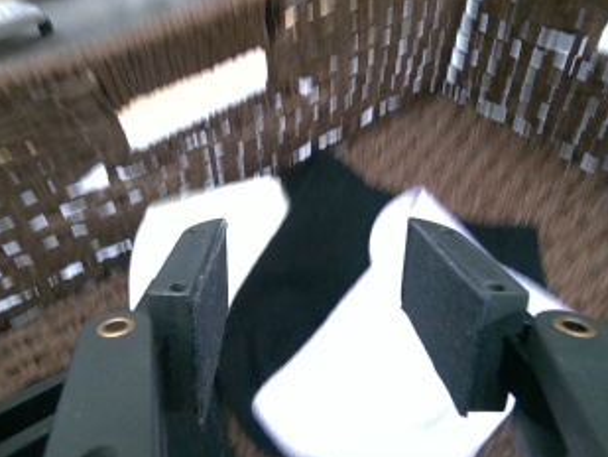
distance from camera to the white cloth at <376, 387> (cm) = 16.4
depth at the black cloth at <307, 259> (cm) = 18.6
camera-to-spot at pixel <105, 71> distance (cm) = 15.8
